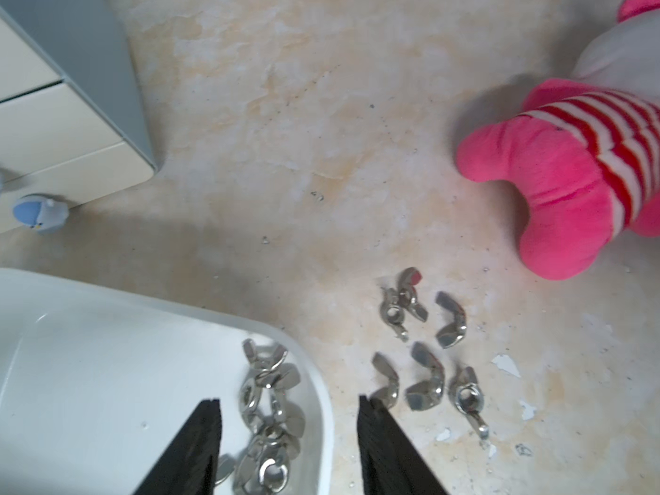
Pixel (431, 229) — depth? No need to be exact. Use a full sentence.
Seen from the camera, pixel (431, 229) lies at a depth of 10 inches.
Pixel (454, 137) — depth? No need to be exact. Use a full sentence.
Seen from the camera, pixel (454, 137) lies at a depth of 11 inches.
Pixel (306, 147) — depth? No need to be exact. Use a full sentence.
Seen from the camera, pixel (306, 147) lies at a depth of 10 inches.
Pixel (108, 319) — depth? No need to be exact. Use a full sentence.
Seen from the camera, pixel (108, 319) lies at a depth of 9 inches.
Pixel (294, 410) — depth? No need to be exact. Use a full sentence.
Seen from the camera, pixel (294, 410) lies at a depth of 9 inches.
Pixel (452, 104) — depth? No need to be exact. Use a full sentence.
Seen from the camera, pixel (452, 104) lies at a depth of 11 inches.
